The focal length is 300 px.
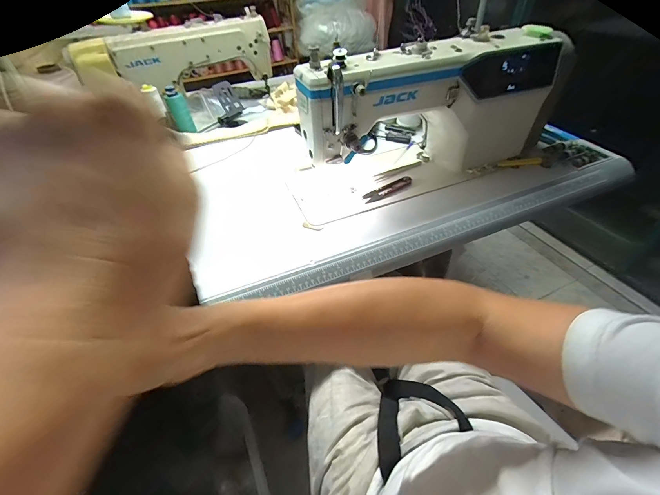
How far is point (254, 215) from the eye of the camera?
60.4 centimetres

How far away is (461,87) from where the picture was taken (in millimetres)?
491

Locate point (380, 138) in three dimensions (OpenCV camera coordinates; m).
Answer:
(0.126, -0.270, 0.754)

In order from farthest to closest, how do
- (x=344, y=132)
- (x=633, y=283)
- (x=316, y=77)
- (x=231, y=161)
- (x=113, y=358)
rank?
(x=633, y=283) → (x=231, y=161) → (x=344, y=132) → (x=316, y=77) → (x=113, y=358)

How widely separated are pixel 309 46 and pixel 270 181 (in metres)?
1.392

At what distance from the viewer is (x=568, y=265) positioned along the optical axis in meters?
1.326

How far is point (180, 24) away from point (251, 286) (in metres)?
0.861

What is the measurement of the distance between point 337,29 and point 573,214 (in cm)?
144.8

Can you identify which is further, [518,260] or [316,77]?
[518,260]

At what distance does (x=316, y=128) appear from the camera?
1.597ft

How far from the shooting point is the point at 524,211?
1.904 feet

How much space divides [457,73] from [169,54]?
2.633ft

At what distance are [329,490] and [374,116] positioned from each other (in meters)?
0.564

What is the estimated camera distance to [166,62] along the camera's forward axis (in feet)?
2.824

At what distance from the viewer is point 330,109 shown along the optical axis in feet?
1.536

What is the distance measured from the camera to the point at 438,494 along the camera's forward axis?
289 millimetres

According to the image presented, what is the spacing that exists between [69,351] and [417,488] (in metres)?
0.364

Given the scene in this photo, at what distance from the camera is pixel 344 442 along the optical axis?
17.52 inches

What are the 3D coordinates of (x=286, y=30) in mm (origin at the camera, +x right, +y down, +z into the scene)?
(-256, -1283, 1798)

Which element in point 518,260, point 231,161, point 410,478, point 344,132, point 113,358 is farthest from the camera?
point 518,260

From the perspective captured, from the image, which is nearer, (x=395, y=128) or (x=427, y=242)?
(x=427, y=242)

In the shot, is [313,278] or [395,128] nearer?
[313,278]

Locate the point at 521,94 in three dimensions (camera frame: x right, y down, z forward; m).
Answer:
(0.326, -0.260, 0.518)
